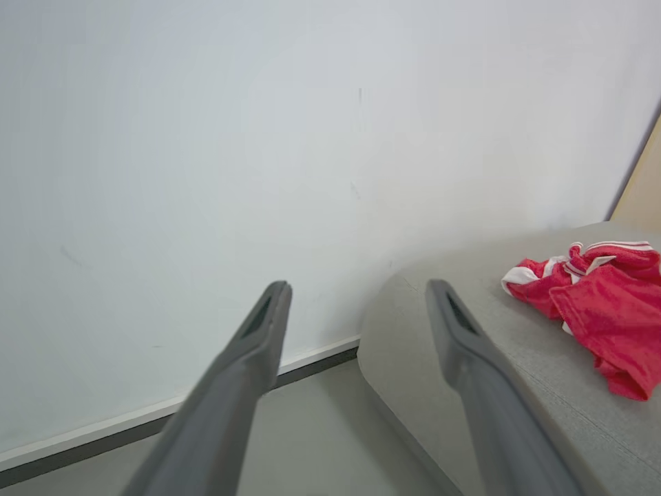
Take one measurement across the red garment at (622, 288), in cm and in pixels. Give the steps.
Actual span ≈ 14.6 cm
Edges: (576, 337), (658, 252)
Apparent span = √((658 − 576)² + (337 − 252)²) = 118 px
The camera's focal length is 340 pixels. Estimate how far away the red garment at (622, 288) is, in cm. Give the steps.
Depth = focal length × actual span ÷ apparent span = 340 × 14.6 ÷ 118 = 42.1 cm
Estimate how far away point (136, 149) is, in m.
0.393
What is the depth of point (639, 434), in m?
0.341
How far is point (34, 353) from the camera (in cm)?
42.3
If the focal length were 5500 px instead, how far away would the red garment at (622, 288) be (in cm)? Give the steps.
Depth = focal length × actual span ÷ apparent span = 5500 × 14.6 ÷ 118 = 680.5 cm
